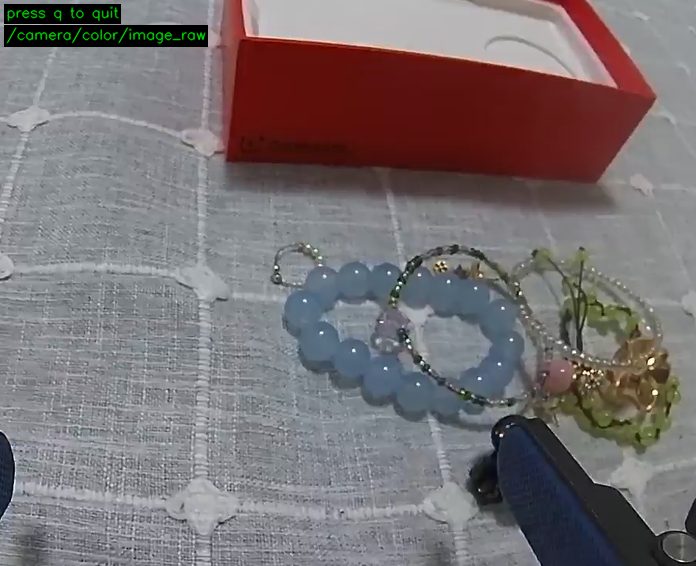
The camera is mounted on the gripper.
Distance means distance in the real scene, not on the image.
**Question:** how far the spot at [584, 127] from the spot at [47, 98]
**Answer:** about 22.9 cm

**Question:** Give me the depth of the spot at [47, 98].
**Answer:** about 20.0 cm

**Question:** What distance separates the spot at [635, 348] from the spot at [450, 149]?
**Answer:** about 10.9 cm

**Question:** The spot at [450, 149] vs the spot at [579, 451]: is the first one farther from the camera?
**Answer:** yes

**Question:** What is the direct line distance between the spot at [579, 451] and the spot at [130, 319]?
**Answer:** about 15.3 cm

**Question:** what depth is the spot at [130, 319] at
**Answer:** about 16.2 cm

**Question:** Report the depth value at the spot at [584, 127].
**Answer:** about 22.5 cm

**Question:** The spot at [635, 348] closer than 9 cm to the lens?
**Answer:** no

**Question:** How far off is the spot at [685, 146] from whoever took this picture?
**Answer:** about 30.5 cm

